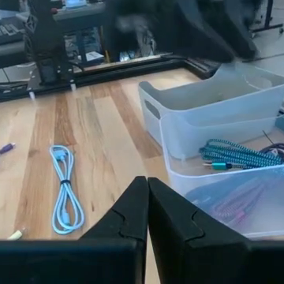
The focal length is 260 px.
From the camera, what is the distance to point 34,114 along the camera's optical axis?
0.55m

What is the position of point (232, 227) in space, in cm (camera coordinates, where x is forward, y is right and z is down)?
(24.1, 8.3, 7.9)

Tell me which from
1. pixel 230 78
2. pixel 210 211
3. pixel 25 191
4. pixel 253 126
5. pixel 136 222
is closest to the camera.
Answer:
pixel 136 222

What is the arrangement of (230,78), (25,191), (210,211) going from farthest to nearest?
(230,78) > (25,191) > (210,211)

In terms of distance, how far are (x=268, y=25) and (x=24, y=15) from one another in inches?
182.44

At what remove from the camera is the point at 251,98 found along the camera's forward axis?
35.1cm

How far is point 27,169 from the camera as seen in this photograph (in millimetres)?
381

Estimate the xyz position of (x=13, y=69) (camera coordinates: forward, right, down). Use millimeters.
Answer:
(922, -477, -271)

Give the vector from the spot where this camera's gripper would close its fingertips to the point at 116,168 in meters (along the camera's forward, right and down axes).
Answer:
(0.260, -0.040, 0.019)

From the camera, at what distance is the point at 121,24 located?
0.774ft

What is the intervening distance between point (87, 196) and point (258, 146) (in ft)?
0.81

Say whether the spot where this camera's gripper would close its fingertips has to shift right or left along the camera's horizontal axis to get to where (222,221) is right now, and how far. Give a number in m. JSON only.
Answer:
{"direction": "right", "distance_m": 0.068}

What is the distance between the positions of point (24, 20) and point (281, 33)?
4.48 m

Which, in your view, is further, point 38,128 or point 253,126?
point 38,128

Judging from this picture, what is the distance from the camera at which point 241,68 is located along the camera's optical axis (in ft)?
1.51

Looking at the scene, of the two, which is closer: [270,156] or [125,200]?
[125,200]

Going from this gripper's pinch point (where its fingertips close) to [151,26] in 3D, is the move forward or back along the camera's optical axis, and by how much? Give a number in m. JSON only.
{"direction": "forward", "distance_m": 0.136}

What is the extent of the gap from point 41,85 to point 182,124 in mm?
462

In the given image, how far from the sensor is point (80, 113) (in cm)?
53.6

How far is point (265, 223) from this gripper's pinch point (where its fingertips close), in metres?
0.18

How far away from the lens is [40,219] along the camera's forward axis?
29.7 centimetres

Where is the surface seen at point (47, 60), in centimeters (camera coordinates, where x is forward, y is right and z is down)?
(62.9, -23.9, -20.3)

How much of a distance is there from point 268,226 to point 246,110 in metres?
0.17

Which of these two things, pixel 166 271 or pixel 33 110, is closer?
pixel 166 271

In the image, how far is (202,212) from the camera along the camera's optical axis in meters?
0.07

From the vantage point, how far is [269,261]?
0.123 ft
